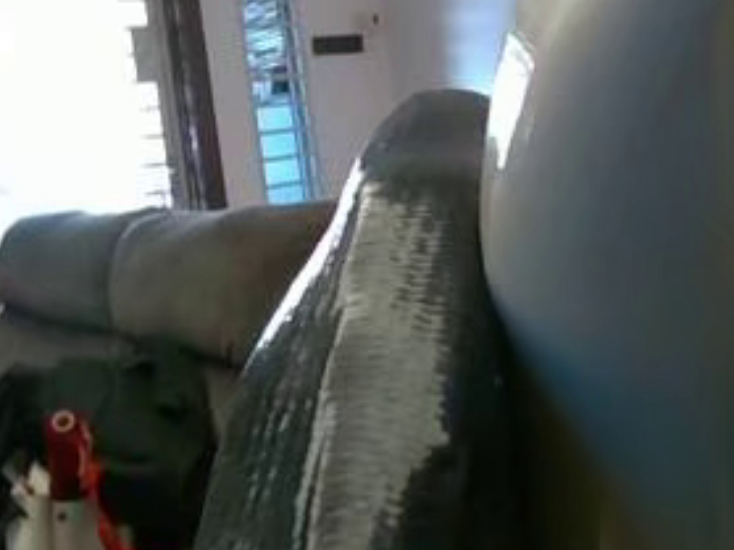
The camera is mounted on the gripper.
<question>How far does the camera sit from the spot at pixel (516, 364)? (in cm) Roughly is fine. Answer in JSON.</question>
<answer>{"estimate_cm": 7}</answer>
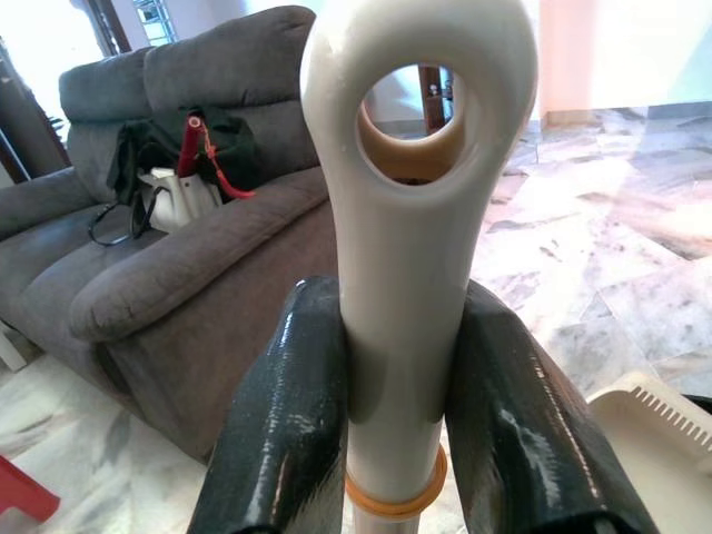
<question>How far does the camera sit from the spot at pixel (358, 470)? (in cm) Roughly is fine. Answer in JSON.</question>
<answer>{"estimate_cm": 9}</answer>
